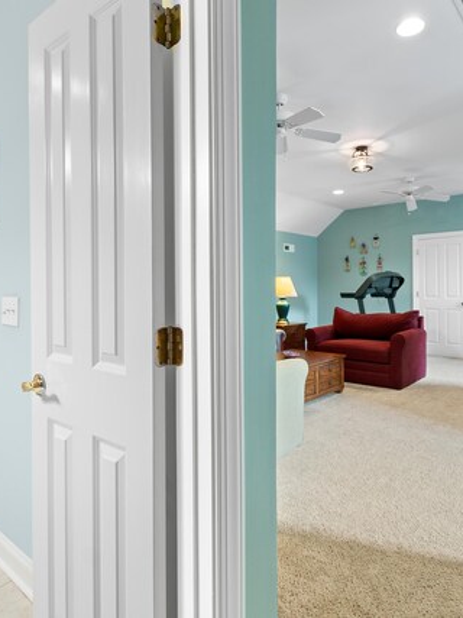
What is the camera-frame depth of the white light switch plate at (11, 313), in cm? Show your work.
Opposite edges: (9, 296), (9, 326)
Actual size parallel to the image plane ≈ 12.0 cm
Apparent size = 326 - 296 = 30 px
Focal length ≈ 420 px
Distance = focal length * actual size / apparent size = 420 * 12.0 / 30 = 168.0 cm
